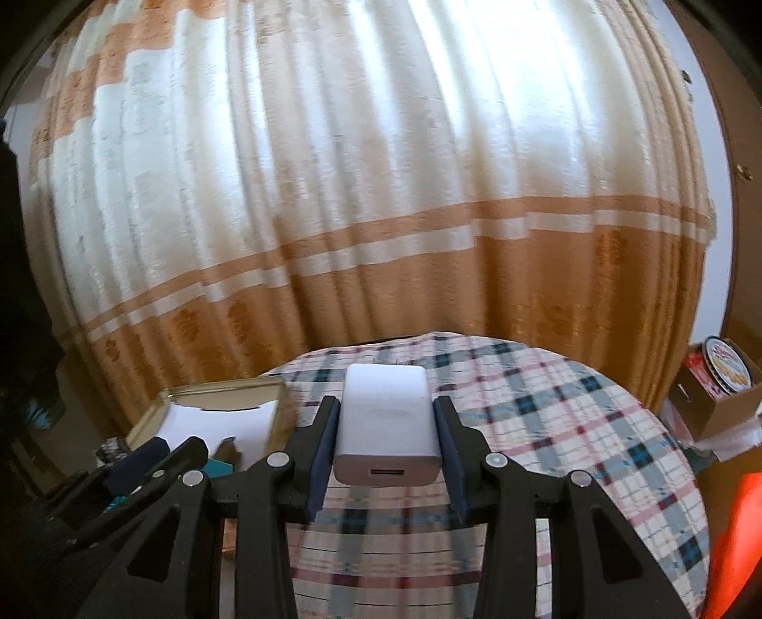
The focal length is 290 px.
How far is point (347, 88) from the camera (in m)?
0.337
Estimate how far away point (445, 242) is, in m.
0.409
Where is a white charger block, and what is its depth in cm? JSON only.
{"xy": [387, 439], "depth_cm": 9.7}
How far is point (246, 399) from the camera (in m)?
0.337
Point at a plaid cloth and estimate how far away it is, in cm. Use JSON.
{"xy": [379, 551], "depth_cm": 16.8}
